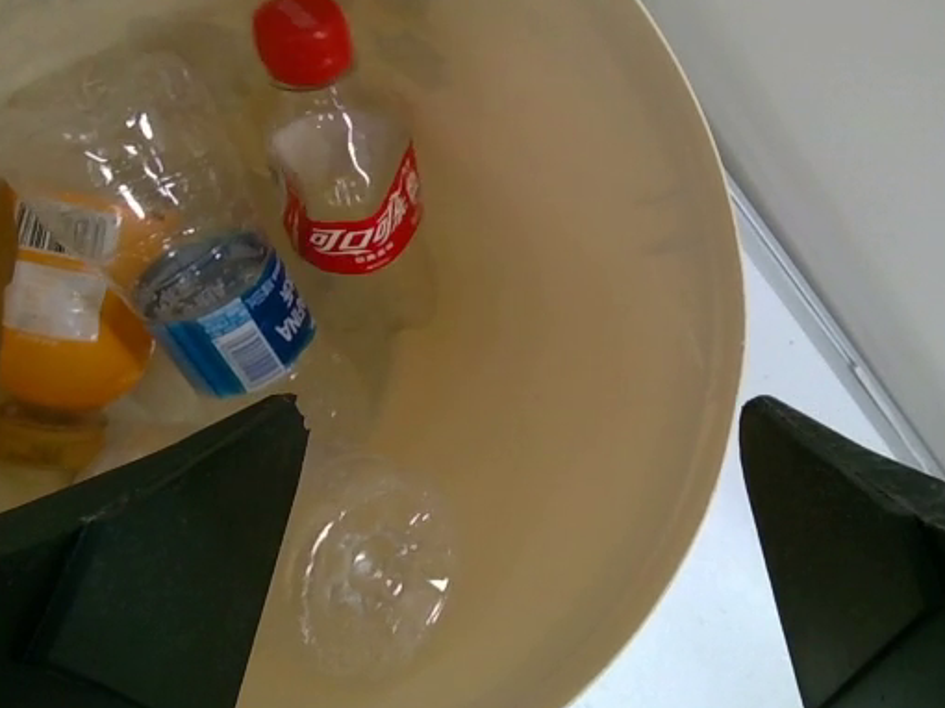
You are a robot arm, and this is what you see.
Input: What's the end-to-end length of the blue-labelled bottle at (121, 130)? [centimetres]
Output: Around 12.5 cm long.
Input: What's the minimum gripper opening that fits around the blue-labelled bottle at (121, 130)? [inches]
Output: Best guess: 2.4 in.
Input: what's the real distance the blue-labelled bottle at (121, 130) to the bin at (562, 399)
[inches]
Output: Around 7.2 in, point to point.
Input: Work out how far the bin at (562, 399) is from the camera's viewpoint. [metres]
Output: That's 0.268 m.
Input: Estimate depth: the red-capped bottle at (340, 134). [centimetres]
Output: Depth: 26.5 cm.
